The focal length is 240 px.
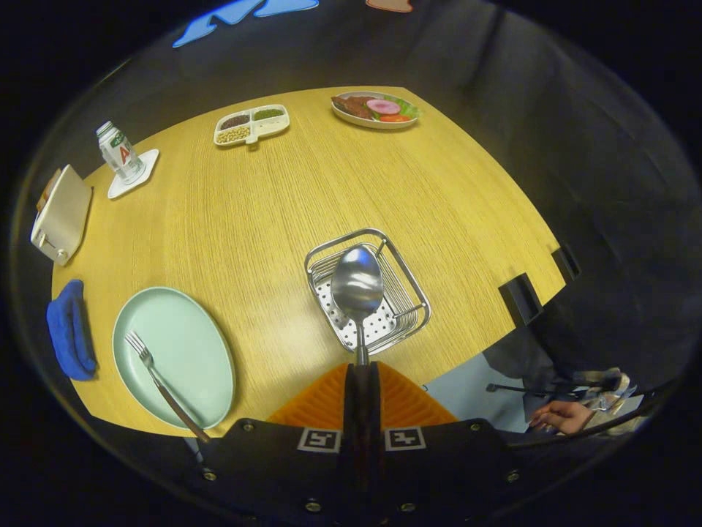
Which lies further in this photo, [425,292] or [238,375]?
[425,292]

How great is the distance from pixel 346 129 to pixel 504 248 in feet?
1.353

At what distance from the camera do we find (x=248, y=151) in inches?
14.47

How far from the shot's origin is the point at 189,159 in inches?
13.63

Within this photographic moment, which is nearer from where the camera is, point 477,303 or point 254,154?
point 477,303

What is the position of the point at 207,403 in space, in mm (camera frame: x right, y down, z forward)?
(-173, 185, 185)

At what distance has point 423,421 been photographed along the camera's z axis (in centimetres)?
7.3

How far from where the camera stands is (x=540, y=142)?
326 mm

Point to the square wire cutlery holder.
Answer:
[404, 274]

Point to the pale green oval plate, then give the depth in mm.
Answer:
(184, 344), 213 mm

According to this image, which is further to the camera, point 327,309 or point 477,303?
point 477,303

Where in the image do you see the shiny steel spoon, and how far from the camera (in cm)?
[357, 287], 15.9 cm

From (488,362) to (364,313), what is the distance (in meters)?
1.361

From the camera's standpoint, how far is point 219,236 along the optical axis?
28.7 cm

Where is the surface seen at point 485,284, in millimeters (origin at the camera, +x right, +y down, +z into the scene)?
(194, 34, 302)

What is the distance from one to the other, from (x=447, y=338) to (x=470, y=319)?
0.047 metres

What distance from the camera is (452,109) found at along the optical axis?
1.741 feet

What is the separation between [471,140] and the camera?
19.22 inches

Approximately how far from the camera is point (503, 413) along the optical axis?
2.960ft

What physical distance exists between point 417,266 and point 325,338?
0.514ft
